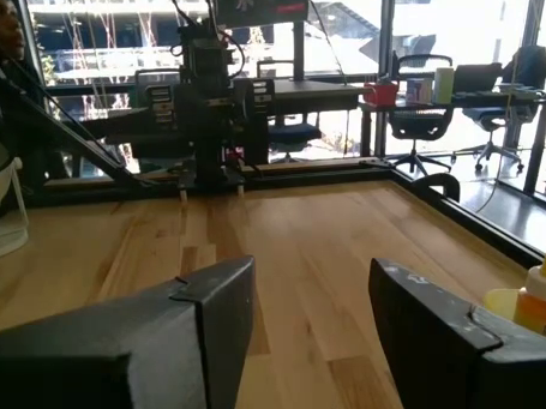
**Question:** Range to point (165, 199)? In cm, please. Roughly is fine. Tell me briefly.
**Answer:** Point (165, 199) sits 73 centimetres from the camera.

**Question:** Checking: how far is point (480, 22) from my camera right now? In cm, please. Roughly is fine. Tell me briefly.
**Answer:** Point (480, 22) is at a depth of 362 centimetres.

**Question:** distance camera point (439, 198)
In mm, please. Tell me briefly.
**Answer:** Point (439, 198) sits 648 millimetres from the camera.

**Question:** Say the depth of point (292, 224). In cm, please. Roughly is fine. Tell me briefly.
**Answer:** The z-distance from the camera to point (292, 224) is 61 centimetres.

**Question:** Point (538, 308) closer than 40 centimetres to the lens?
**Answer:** yes

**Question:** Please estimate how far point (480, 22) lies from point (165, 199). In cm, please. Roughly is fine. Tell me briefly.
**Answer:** The 3D distance between point (480, 22) and point (165, 199) comes to 400 centimetres.

